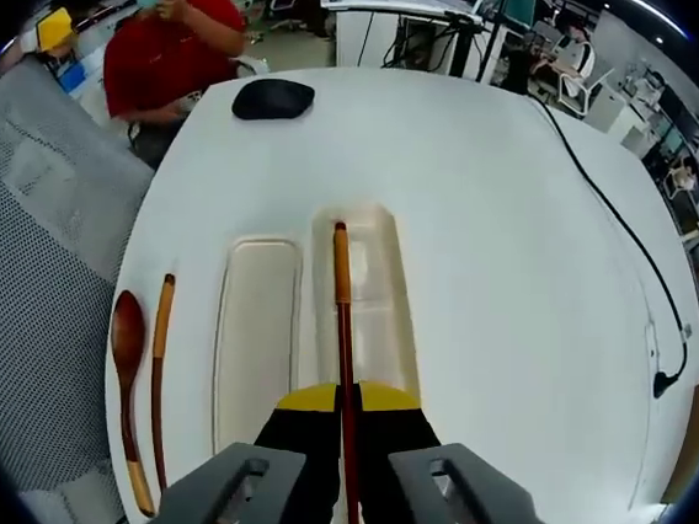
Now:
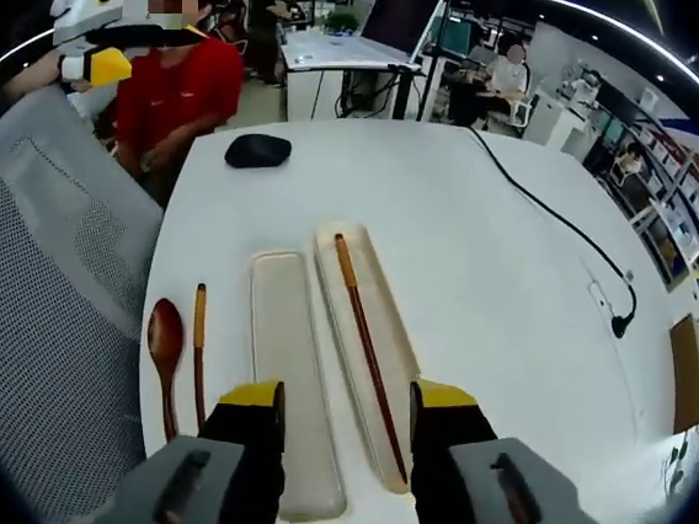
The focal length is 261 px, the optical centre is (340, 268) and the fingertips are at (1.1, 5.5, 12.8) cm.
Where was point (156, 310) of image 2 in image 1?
[119, 303]
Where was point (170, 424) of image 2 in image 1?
[126, 431]
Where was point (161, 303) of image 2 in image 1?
[124, 295]
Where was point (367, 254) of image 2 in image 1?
[385, 247]
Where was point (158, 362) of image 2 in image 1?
[118, 362]
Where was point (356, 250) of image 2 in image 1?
[371, 242]
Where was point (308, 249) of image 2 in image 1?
[308, 235]
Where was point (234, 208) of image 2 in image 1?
[229, 171]
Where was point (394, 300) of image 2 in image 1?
[410, 312]
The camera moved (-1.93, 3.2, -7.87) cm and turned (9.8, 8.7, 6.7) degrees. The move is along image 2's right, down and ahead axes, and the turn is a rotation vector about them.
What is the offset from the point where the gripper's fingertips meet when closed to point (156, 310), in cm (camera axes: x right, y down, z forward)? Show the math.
Match in image 1: (119, 303)
Lens distortion: too large to triangulate
Depth by eye ≈ 19.0 cm
Right of the camera ≈ -16.6 cm
Down from the camera ≈ 3.8 cm
From the fingertips = (right, down, depth) - fingertips = (-16.6, 3.8, 19.0) - (1.1, 5.5, 12.8) = (-17.7, -1.7, 6.2) cm
Between the fingers? no
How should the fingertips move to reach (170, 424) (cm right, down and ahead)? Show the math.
Match in image 1: (126, 431)
Lens distortion: too large to triangulate
Depth by eye ≈ 14.7 cm
Right of the camera ≈ -13.7 cm
Down from the camera ≈ 12.6 cm
From the fingertips = (right, down, depth) - fingertips = (-13.7, 12.6, 14.7) - (1.1, 5.5, 12.8) = (-14.8, 7.1, 1.9) cm
Between the fingers? no
